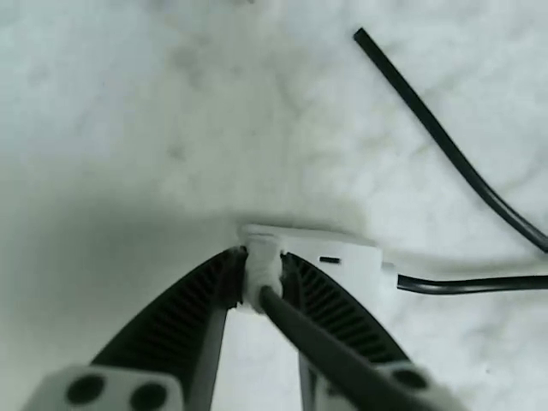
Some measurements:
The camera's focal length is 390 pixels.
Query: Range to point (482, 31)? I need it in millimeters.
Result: About 123 millimeters
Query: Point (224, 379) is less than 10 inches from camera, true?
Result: Yes
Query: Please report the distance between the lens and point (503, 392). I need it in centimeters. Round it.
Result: About 15 centimeters
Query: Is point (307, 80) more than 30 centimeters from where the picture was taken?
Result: No
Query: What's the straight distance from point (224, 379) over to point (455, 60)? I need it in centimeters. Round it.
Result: About 14 centimeters
